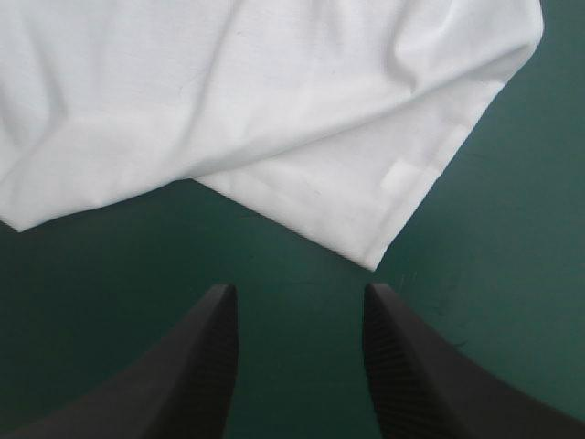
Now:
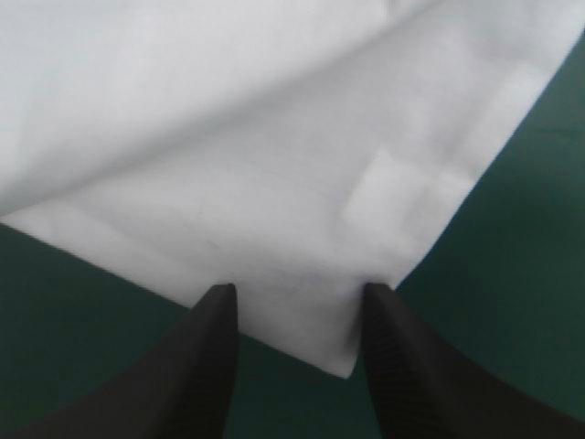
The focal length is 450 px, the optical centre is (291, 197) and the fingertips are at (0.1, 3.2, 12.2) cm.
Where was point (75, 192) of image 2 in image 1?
[250, 165]
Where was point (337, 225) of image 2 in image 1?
[377, 189]
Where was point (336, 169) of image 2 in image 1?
[379, 164]
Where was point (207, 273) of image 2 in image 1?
[311, 207]
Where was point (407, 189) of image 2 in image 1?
[410, 175]
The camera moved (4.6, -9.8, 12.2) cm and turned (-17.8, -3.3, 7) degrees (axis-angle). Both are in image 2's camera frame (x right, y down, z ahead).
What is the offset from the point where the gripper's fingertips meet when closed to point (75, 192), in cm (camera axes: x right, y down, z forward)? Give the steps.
In image 1: (250, 165)
Lens distortion: small
With the camera's turn undone = (250, 165) rotated by (17.8, 3.3, -7) degrees = (261, 21)
Shift in x = 261 − 75 = 186 px
Pixels from centre = 261 − 291 = -30 px
Depth = (focal length × move right − pixels from centre × move ahead) ÷ shift = (450 × 4.6 − (-30) × 12.2) ÷ 186 = (2070 − (-366)) ÷ 186 = 2436 ÷ 186 = 13.1 cm
Right of the camera = (x − centre x) × depth ÷ focal length = (75 − 291) × 13.1 ÷ 450 = -6.3 cm
Down from the camera = (y − centre y) × depth ÷ focal length = (192 − 197) × 13.1 ÷ 450 = -0.1 cm
From the fingertips = (right, down, depth) − fingertips = (-6.3, -0.1, 13.1) − (0.1, 3.2, 12.2) = (-6.4, -3.3, 0.9) cm
Would closing now pinch that exact spot? no
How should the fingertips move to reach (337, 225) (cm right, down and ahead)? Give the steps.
In image 1: (377, 189)
Lens distortion: small
With the camera's turn undone = (377, 189) rotated by (17.8, 3.3, -7) degrees = (400, 30)
Shift in y = 30 − 225 = -195 px
Pixels from centre = 30 − 197 = -167 px
Depth = (focal length × move down − pixels from centre × move ahead) ÷ shift = (450 × (-9.8) − (-167) × 12.2) ÷ (-195) = (-4410 − (-2037.4)) ÷ (-195) = -2372.6 ÷ (-195) = 12.2 cm
Right of the camera = (x − centre x) × depth ÷ focal length = (337 − 291) × 12.2 ÷ 450 = 1.2 cm
Down from the camera = (y − centre y) × depth ÷ focal length = (225 − 197) × 12.2 ÷ 450 = 0.8 cm
From the fingertips = (right, down, depth) − fingertips = (1.2, 0.8, 12.2) − (0.1, 3.2, 12.2) = (1.1, -2.4, 0.0) cm
Would closing now pinch that exact spot? no
